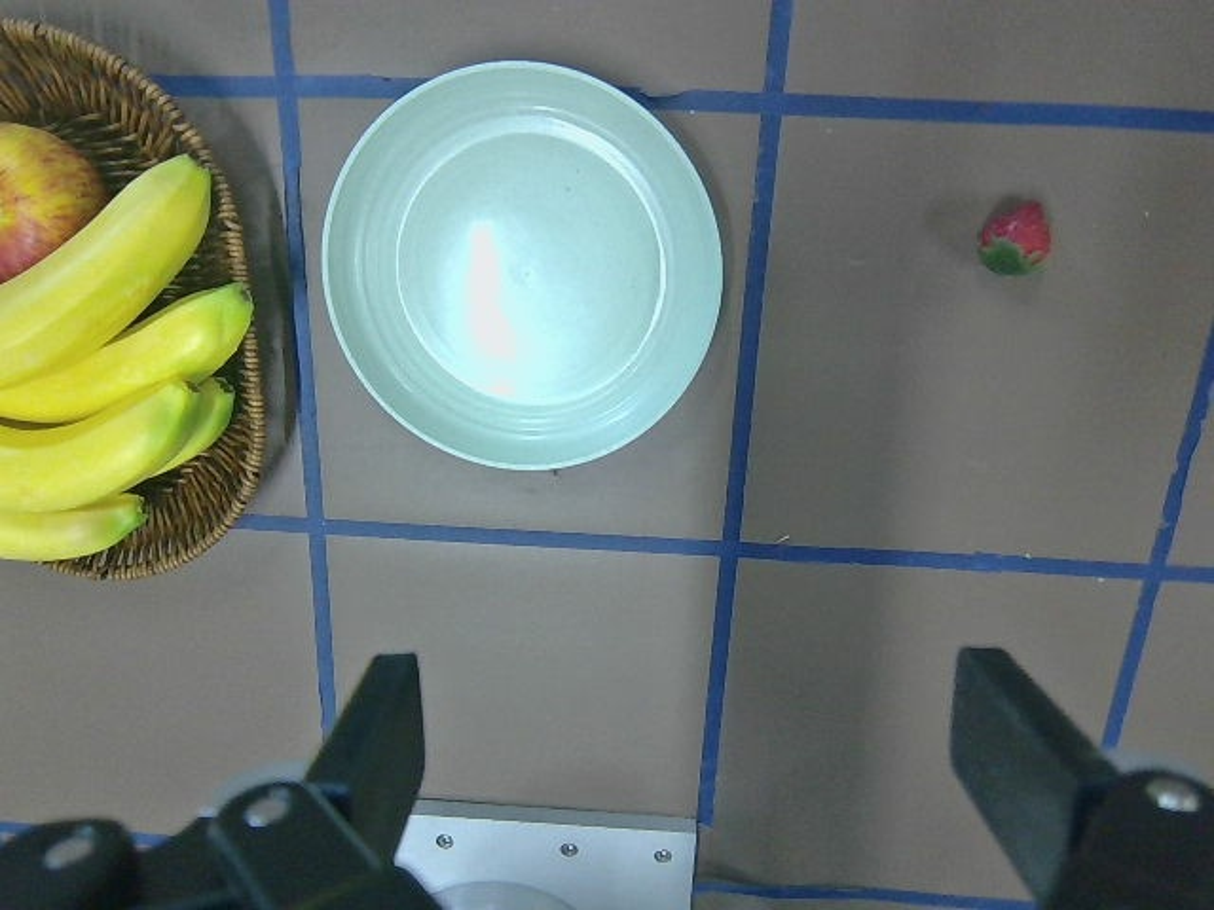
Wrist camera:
Q: For a two-finger grasp, how wide is the plate? Tell me briefly.
A: Around 7.7 in, I'd say.
